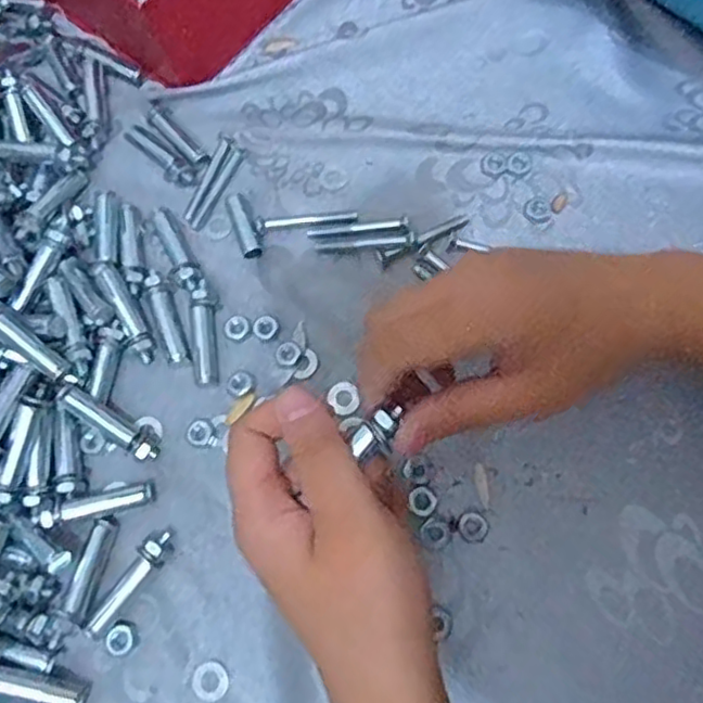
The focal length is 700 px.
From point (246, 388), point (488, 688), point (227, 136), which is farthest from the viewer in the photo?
point (227, 136)

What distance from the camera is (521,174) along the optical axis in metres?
0.38

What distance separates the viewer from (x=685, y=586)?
0.32 m

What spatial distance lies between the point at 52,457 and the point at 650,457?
11.49 inches

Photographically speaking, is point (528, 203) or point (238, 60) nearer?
point (528, 203)

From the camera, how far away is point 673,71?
397mm

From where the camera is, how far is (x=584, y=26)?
0.41 meters

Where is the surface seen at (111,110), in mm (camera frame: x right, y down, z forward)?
(-145, -146, 417)

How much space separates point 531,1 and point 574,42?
1.54 inches

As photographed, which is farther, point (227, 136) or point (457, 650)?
point (227, 136)

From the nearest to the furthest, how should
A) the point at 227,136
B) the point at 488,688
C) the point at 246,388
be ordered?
the point at 488,688 < the point at 246,388 < the point at 227,136

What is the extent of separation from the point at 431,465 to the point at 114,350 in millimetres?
171

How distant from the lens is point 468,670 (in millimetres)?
317

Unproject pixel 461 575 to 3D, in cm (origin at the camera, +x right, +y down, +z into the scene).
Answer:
(5.1, 10.3, 32.8)

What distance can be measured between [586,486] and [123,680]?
0.760ft

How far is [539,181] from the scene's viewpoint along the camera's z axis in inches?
15.05

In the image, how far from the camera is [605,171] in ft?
1.24

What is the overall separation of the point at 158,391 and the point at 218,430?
3.8 cm

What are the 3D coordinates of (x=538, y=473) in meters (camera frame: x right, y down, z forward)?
(0.090, 0.058, 0.339)

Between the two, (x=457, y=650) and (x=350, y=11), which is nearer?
(x=457, y=650)

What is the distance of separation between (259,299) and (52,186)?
0.446 ft

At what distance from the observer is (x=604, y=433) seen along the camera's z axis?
342 mm

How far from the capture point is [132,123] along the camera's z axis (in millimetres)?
406
